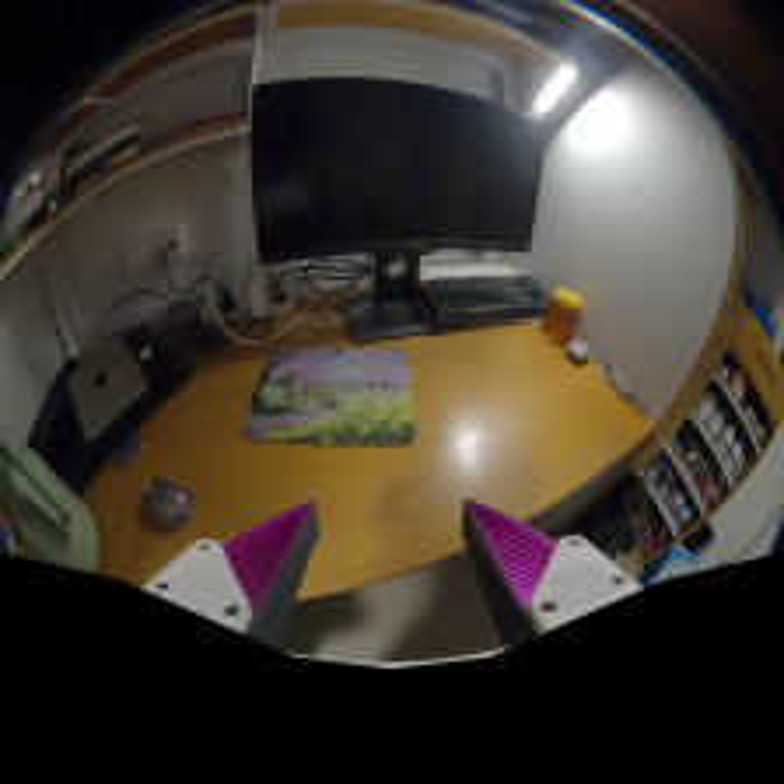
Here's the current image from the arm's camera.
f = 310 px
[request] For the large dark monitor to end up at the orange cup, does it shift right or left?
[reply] Right.
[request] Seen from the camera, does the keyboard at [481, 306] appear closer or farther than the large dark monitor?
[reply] Farther.
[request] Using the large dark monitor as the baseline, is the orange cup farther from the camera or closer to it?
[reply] Farther.
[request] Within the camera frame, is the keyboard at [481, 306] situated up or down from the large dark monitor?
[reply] Down.
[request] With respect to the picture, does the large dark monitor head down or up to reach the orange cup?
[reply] Down.
